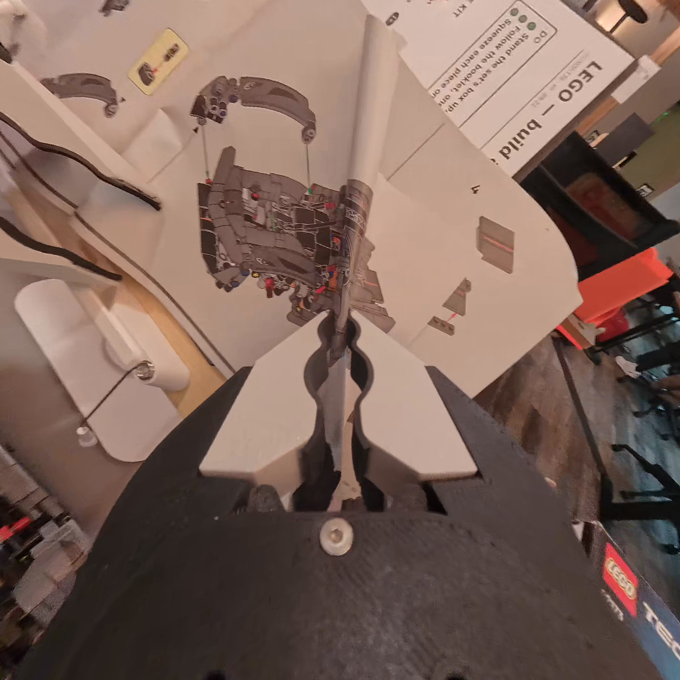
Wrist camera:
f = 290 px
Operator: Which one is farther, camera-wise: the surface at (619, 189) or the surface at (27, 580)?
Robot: the surface at (619, 189)
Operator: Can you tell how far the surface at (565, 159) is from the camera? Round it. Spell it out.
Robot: sixty-two centimetres
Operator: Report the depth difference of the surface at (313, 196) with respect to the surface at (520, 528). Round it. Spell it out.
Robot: eleven centimetres
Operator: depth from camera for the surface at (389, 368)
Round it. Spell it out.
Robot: nine centimetres
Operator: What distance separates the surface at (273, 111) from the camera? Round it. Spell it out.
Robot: fifteen centimetres
